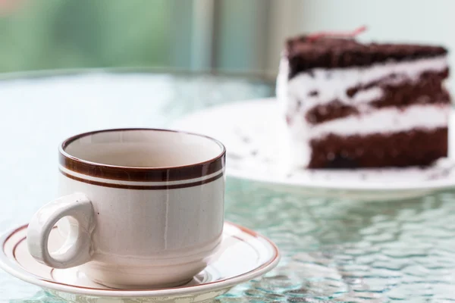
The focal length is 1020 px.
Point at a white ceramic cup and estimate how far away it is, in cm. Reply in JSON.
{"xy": [135, 207], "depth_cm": 44.3}
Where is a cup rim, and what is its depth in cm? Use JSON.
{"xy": [140, 170], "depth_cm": 43.9}
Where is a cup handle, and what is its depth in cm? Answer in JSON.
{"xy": [74, 237], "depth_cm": 44.3}
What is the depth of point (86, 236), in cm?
44.5
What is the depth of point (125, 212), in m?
0.443
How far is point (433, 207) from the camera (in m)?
0.613
